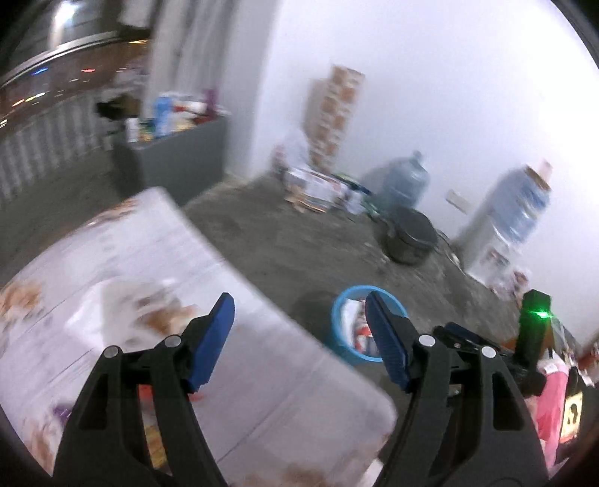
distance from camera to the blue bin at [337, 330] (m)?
Estimated at 0.58 meters.
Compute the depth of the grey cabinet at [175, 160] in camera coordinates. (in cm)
Close to 90 centimeters.
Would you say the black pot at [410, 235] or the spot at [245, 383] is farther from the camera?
Farther: the black pot at [410, 235]
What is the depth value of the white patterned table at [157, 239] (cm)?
Somewhere near 33 centimeters.
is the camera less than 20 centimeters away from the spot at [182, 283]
no
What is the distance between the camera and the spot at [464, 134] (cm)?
The spot at [464, 134] sits about 105 centimeters away.
